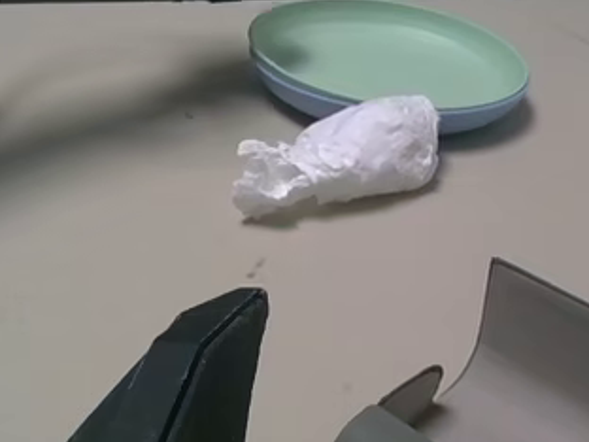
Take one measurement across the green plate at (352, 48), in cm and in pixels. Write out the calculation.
Actual size ≈ 18.6 cm
Edge pixels: (249, 34), (526, 72)
Size in pixels = √((526 − 249)² + (72 − 34)²) = 280 px
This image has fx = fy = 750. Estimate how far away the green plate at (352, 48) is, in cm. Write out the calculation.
Distance from the camera = focal length × actual size ÷ size in pixels = 750 × 18.6 ÷ 280 = 49.8 cm
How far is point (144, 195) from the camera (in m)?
0.37
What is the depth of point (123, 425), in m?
0.09
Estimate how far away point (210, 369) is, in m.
0.10
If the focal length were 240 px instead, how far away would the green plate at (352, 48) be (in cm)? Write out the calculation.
Distance from the camera = focal length × actual size ÷ size in pixels = 240 × 18.6 ÷ 280 = 15.9 cm
